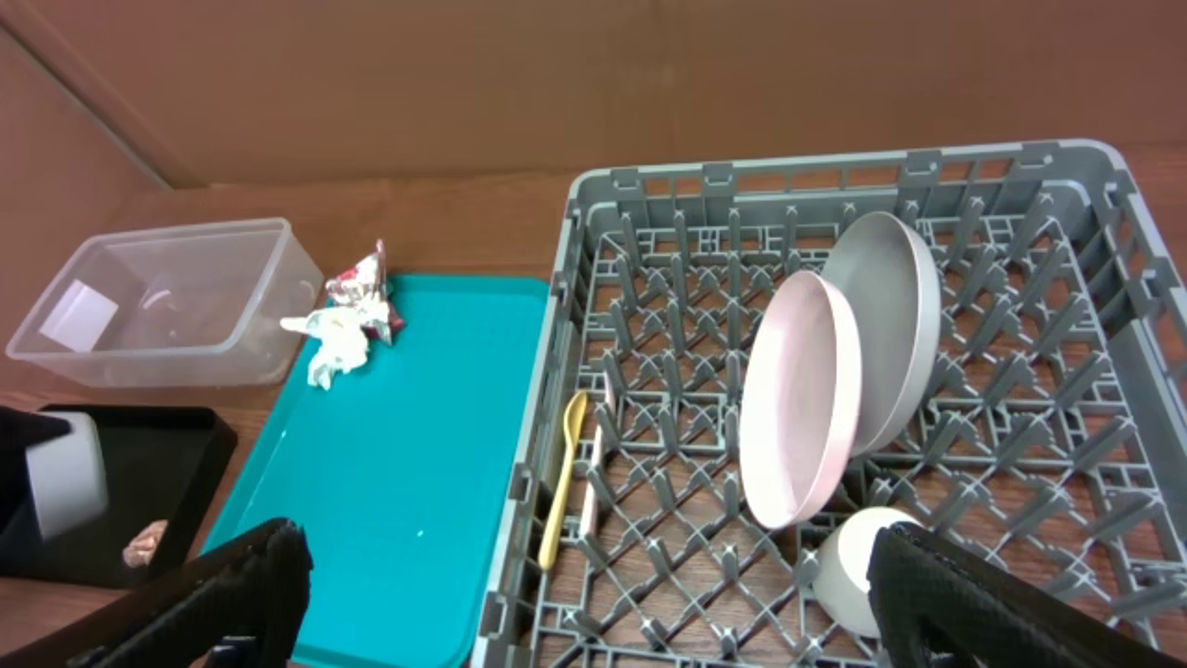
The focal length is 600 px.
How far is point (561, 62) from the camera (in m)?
0.67
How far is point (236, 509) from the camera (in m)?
0.61
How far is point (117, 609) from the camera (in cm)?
6.4
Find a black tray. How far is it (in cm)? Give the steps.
Pixel: (167, 446)
Edge pixels: (107, 585), (127, 406)
Size in pixels = √((127 - 107)² + (585 - 406)²) = 180 px
True size ≈ 19.6 cm
Distance from the camera = focal length · true size / size in pixels = 600 · 19.6 / 180 = 65.3 cm
